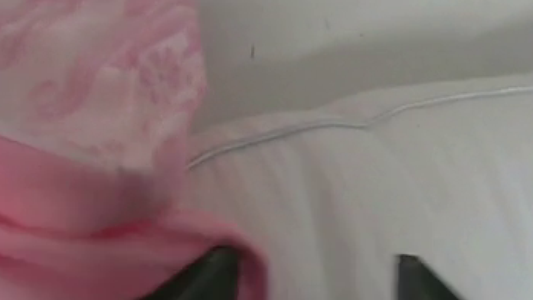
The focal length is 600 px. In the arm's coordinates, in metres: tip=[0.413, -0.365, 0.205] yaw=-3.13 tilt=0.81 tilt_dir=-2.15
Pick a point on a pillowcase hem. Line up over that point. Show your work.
Pillowcase hem: pixel (45, 205)
Going straight down, the gripper lands at: (145, 155)
Offset right in the image ≈ -0.055 m
Offset up in the image ≈ 0.012 m (as if seen from straight overhead; perspective puts the point's pixel below the landing spot)
Image right, in the arm's axes = (cos(yaw), sin(yaw)) = (cos(-3.13), sin(-3.13)) = (-1.000, -0.012)
Image up, in the arm's axes = (-sin(yaw), cos(yaw)) = (0.012, -1.000)
Move = offset right × image right + offset up × image up = -0.055 × (-1.000, -0.012) + 0.012 × (0.012, -1.000) = (0.055, -0.011) m
Goal = tip + move = (0.413, -0.365) + (0.055, -0.011) = (0.468, -0.376) m
Length of the move = √(0.055² + (-0.011)²) = 0.056 m
Lined up to begin with (within 0.02 m)? 0.056 ≥ 0.02, so no
